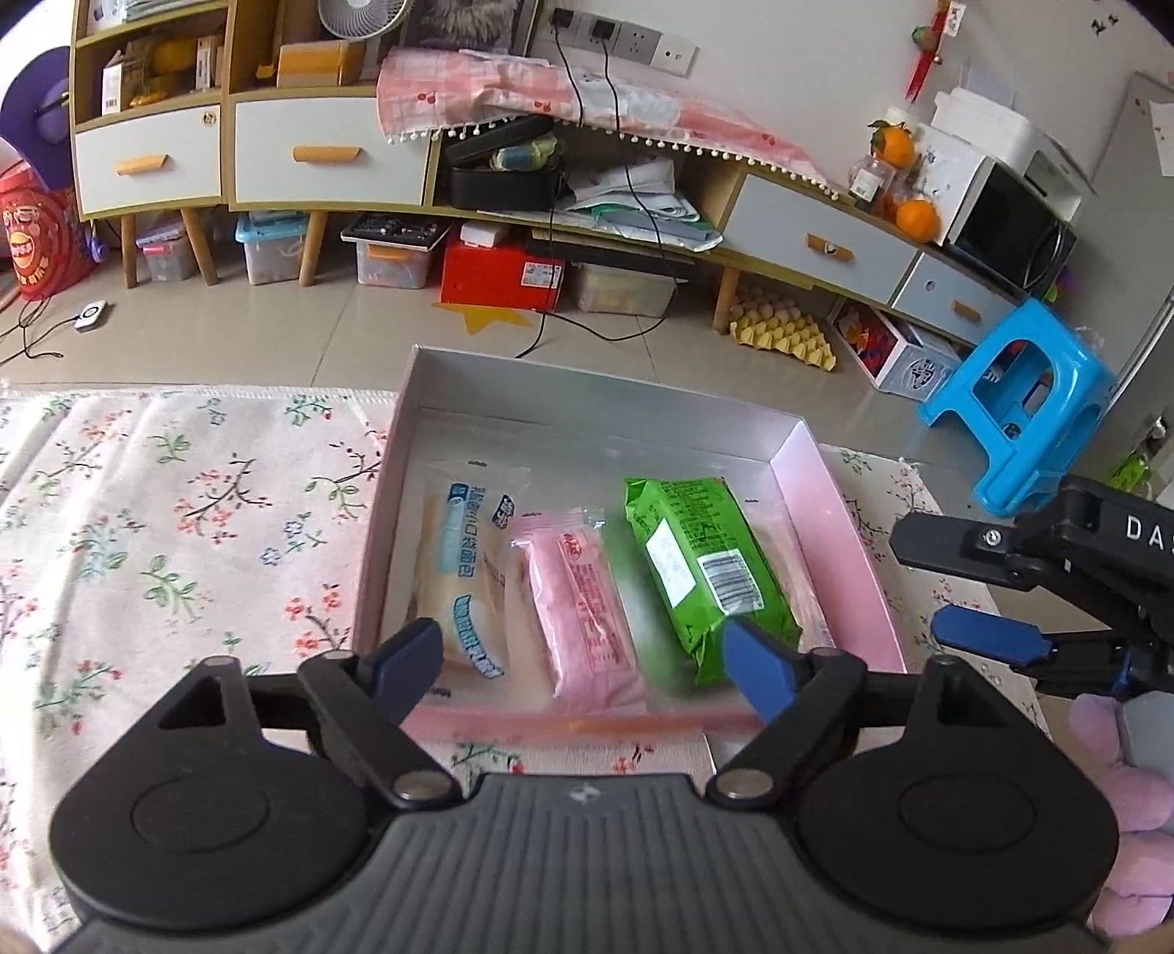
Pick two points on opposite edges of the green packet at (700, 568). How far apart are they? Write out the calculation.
Physical size ≈ 5.1 cm
Edges: (657, 587), (757, 544)
Apparent size = sqrt((757 - 657)^2 + (587 - 544)^2) = 109 px
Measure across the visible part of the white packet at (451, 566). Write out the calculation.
Physical size ≈ 3.7 cm
Edges: (416, 563), (504, 572)
Apparent size = sqrt((504 - 416)^2 + (572 - 563)^2) = 88 px
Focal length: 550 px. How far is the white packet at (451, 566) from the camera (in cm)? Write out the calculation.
Depth = focal length * physical size / apparent size = 550 * 3.7 / 88 = 23.1 cm
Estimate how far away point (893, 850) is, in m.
0.043
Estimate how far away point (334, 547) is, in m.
0.237
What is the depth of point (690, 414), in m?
0.330
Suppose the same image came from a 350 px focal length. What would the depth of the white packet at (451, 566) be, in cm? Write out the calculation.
Depth = focal length * physical size / apparent size = 350 * 3.7 / 88 = 14.7 cm
